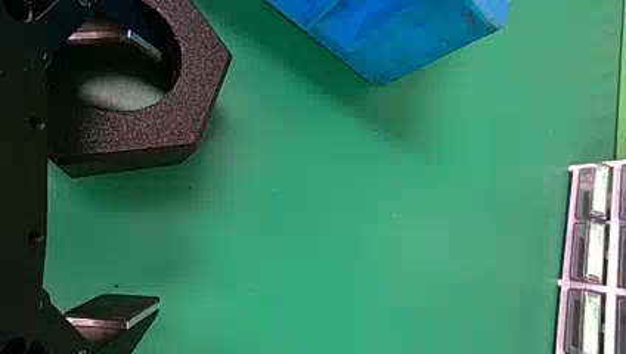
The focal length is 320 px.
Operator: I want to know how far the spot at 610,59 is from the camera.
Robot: Roughly 563 mm.
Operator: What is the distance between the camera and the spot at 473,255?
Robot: Roughly 311 mm.
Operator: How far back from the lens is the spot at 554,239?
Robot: Roughly 399 mm.
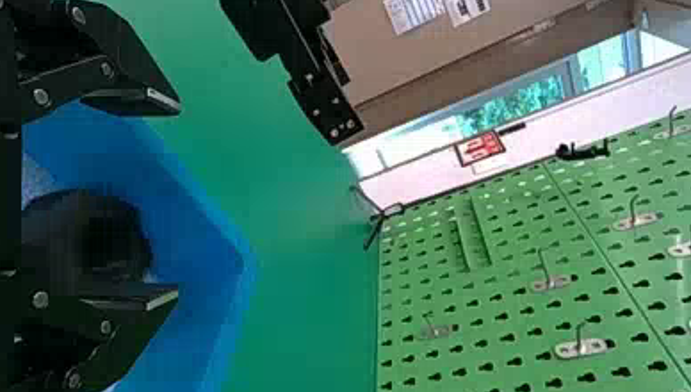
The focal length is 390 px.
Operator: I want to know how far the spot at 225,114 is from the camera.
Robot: Roughly 654 mm.
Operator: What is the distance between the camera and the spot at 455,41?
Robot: Roughly 2408 mm.
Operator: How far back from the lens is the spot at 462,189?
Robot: Roughly 1140 mm.
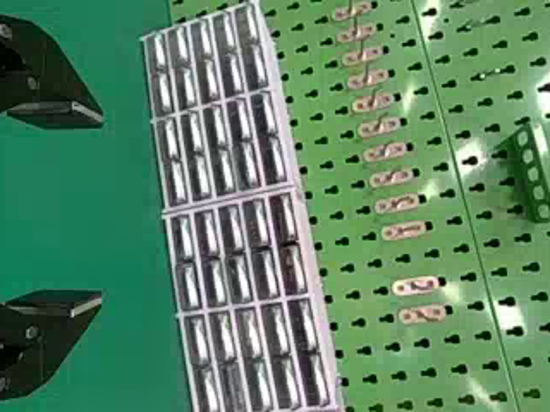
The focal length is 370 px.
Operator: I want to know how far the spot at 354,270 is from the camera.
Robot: Roughly 690 mm.
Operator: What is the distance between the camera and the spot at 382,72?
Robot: Roughly 720 mm.
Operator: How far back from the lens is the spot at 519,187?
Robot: Roughly 647 mm.
